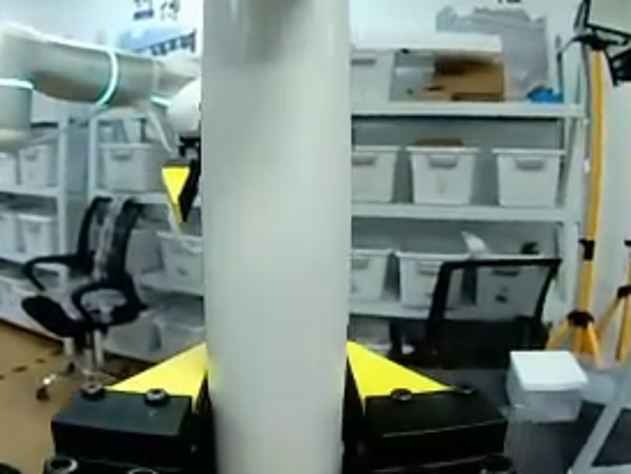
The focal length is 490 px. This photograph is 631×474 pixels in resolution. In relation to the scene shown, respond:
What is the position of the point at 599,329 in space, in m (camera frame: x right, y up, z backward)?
(1.296, -0.459, -1.939)

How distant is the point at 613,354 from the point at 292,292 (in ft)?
8.706

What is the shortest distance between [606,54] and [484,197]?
93.3cm

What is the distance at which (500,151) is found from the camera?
180.9 cm

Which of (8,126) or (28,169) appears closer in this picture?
(8,126)

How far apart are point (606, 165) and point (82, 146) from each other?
2.841 metres

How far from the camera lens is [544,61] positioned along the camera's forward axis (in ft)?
7.154

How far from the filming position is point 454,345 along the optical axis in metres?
1.572

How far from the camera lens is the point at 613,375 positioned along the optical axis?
68.7 cm

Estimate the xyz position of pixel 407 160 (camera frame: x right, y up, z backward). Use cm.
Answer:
(38.9, 31.4, -200.5)

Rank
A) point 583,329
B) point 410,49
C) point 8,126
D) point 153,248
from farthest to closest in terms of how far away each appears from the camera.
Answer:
point 153,248 → point 410,49 → point 583,329 → point 8,126

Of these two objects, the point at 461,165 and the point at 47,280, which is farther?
the point at 47,280

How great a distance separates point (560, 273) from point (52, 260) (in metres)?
2.372

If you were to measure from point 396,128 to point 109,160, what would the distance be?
1.432 meters

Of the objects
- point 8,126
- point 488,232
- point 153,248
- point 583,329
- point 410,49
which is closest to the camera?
point 8,126

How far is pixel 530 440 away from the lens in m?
0.580

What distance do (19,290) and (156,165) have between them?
1.294 metres

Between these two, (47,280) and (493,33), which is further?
(47,280)

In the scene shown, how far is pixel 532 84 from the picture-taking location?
2.215 m

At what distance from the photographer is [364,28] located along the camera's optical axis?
94.52 inches

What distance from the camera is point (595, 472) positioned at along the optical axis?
45.8cm

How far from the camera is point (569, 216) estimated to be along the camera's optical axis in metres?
1.786

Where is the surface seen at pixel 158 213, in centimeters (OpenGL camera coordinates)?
(-89.2, 12.1, -268.1)
